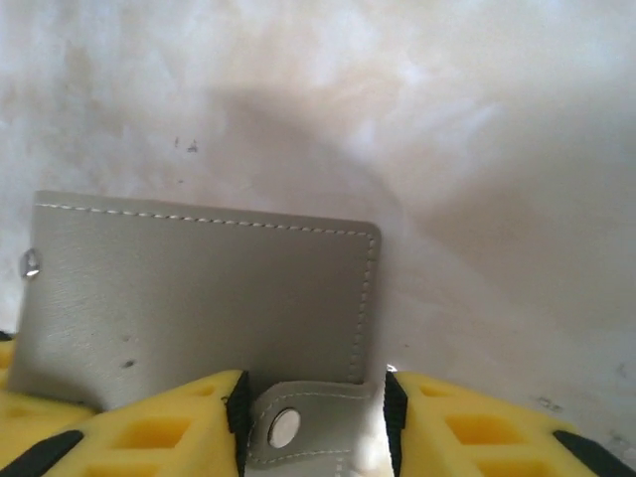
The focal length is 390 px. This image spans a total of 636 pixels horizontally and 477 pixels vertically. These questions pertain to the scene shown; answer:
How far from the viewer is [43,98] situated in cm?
20.8

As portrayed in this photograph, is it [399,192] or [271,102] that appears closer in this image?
[399,192]

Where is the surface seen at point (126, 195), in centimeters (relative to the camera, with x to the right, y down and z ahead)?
(-8.5, -2.1, 17.3)

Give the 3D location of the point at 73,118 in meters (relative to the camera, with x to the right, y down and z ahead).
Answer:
(-0.122, -0.062, 0.193)

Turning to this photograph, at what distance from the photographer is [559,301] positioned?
0.088 m

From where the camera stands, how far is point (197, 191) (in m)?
0.149

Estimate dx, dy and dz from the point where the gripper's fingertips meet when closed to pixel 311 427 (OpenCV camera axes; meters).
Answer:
(-0.002, 0.013, 0.009)

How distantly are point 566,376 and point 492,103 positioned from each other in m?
0.065

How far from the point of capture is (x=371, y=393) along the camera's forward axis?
0.114 metres

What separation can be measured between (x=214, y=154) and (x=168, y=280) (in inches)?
2.60

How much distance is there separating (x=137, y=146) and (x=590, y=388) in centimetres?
17.6

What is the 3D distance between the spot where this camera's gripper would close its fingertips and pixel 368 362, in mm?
25

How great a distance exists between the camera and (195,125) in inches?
5.78

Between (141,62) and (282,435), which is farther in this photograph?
(141,62)

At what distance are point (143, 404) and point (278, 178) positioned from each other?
0.077 m

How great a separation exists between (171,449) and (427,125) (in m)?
0.090

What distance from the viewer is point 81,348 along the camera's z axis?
89mm

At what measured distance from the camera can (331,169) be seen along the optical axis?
117 millimetres

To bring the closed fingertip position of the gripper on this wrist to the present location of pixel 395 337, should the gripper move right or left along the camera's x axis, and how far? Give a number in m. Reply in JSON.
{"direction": "right", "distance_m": 0.021}

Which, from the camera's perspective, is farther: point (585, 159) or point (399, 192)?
point (399, 192)

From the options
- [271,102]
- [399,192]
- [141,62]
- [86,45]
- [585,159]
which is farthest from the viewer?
[86,45]

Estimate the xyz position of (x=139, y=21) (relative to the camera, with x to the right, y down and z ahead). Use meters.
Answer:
(-0.074, -0.092, 0.160)

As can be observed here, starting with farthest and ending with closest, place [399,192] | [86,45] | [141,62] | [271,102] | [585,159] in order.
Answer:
[86,45] → [141,62] → [271,102] → [399,192] → [585,159]

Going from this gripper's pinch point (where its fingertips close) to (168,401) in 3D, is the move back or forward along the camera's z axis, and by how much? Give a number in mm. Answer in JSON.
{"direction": "back", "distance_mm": 18}

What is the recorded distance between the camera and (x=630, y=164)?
7.9 centimetres

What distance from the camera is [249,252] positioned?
9.3cm

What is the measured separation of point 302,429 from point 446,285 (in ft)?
0.173
